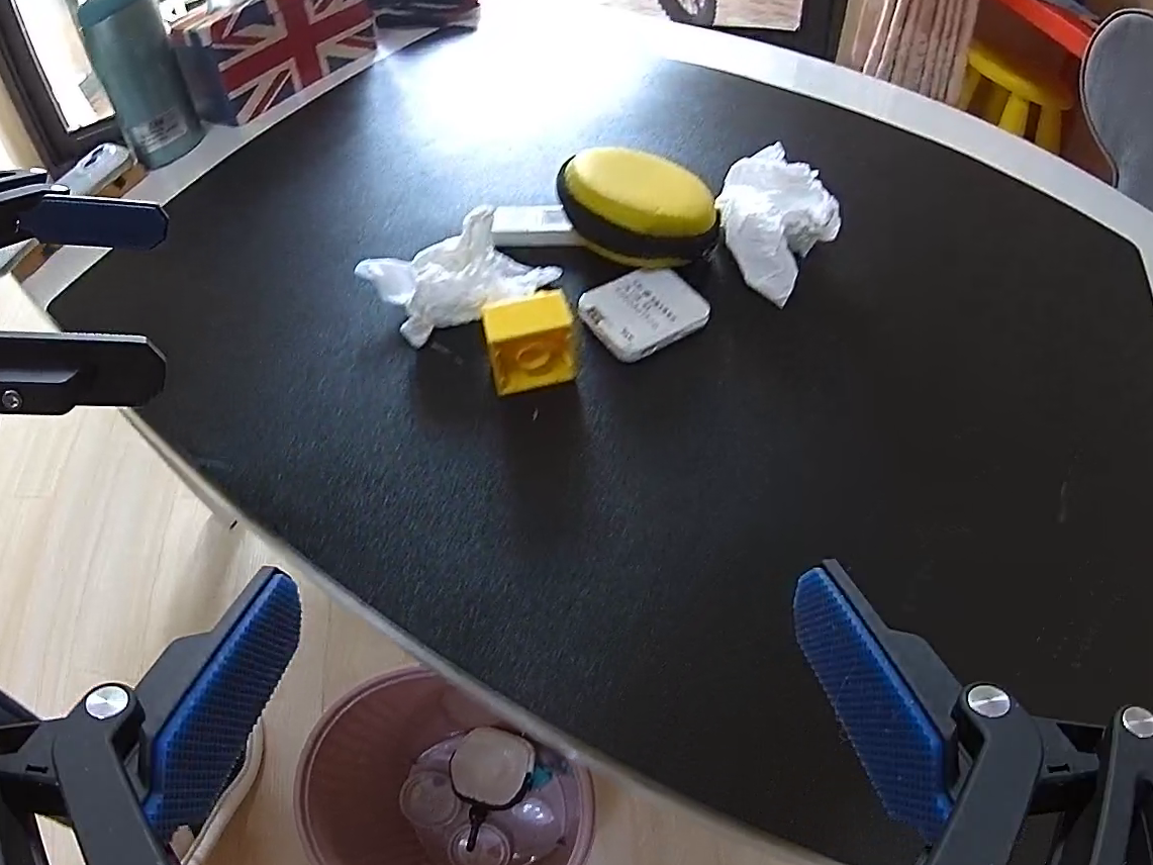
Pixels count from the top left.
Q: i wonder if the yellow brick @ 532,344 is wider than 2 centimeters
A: Yep
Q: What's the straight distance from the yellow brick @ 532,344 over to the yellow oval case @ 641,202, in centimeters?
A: Roughly 8 centimeters
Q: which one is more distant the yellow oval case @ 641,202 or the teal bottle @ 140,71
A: The teal bottle
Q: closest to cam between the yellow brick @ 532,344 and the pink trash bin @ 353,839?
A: The yellow brick
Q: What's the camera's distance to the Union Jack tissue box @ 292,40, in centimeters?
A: Roughly 42 centimeters
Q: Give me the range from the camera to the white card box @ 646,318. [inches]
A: Roughly 10 inches
